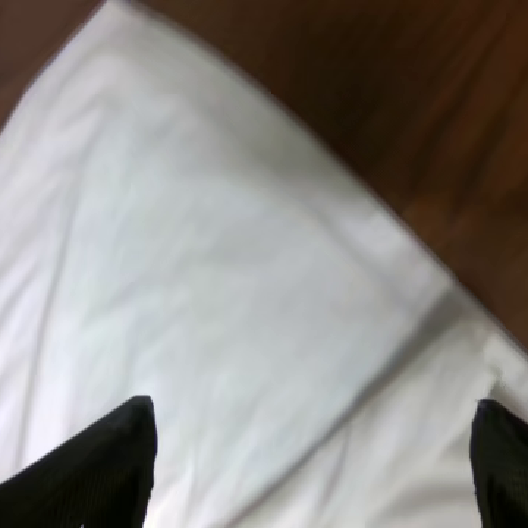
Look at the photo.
remaining stroke from fingertips to the white cloth at pixel (x=163, y=258) (inches) = 6.2
L/R of the white cloth at pixel (x=163, y=258) w.r.t. gripper = left
